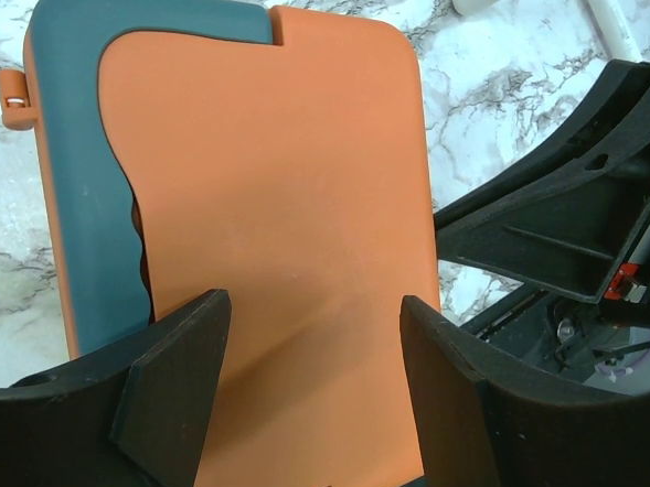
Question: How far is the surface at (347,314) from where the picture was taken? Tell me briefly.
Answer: Around 17.6 cm.

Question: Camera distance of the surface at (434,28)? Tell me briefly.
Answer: It's 40.2 cm away.

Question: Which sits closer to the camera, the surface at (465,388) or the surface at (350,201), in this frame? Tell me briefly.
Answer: The surface at (465,388) is closer to the camera.

